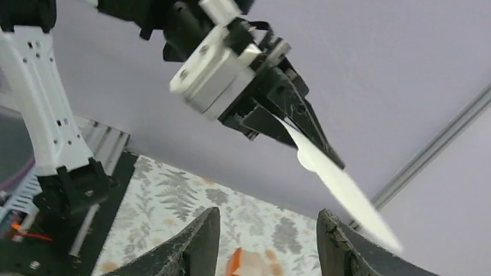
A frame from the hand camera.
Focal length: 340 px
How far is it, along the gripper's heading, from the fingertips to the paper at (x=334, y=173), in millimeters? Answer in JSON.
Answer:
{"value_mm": 100}
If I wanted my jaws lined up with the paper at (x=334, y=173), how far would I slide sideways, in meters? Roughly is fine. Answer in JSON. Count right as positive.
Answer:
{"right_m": 0.06}
